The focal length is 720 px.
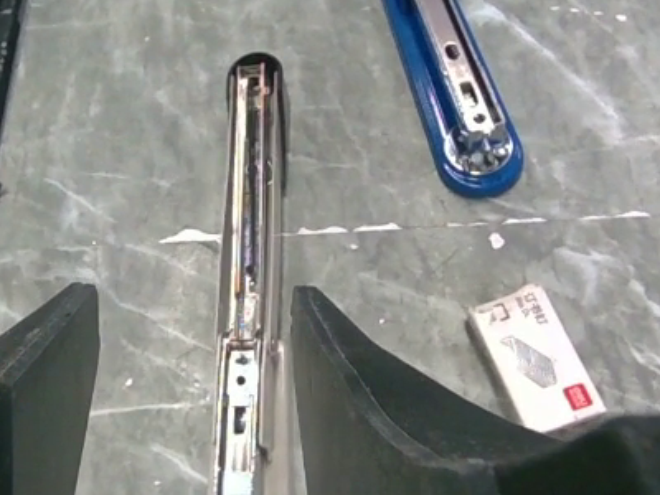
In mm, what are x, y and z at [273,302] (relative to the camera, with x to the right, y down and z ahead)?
(-25, 23, 307)

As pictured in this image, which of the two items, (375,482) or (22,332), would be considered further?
(22,332)

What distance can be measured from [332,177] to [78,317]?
233 millimetres

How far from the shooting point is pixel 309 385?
11.8cm

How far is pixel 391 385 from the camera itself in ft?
0.310

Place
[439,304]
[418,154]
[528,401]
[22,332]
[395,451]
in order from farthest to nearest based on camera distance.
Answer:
1. [418,154]
2. [439,304]
3. [528,401]
4. [22,332]
5. [395,451]

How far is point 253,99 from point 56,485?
0.249 meters

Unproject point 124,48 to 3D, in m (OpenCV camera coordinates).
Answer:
(-0.117, -0.113, 0.392)

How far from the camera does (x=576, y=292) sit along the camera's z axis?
31.5cm

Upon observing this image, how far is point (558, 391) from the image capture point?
284mm

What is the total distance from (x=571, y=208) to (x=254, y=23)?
18.7 centimetres

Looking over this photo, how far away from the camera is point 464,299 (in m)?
0.318

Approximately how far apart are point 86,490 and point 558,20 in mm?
311

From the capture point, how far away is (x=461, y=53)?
330mm

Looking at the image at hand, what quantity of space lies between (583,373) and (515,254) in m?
0.059

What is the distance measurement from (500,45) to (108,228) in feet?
0.702

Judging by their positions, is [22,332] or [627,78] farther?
[627,78]

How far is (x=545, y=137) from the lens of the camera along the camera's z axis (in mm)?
340

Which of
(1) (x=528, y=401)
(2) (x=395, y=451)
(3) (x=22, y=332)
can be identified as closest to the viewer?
(2) (x=395, y=451)

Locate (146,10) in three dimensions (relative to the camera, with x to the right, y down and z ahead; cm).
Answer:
(-10.7, -13.8, 39.9)

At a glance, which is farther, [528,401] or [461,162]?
[461,162]

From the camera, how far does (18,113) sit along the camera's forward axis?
38.5 cm

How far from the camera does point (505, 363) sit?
0.950 feet
